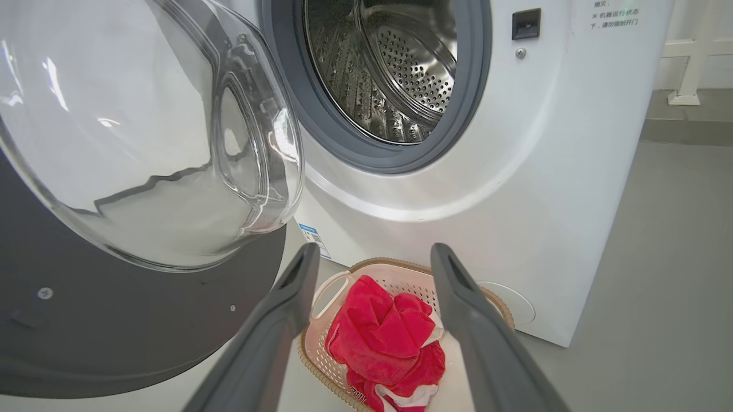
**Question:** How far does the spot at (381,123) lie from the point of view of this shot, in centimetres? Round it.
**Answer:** 70

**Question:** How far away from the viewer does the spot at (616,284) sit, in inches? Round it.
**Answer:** 20

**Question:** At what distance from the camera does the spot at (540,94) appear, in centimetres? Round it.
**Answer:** 27

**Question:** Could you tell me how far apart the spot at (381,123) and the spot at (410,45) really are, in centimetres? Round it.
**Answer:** 20

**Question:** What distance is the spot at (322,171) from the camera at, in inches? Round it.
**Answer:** 22

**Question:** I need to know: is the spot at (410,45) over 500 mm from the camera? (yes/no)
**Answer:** yes

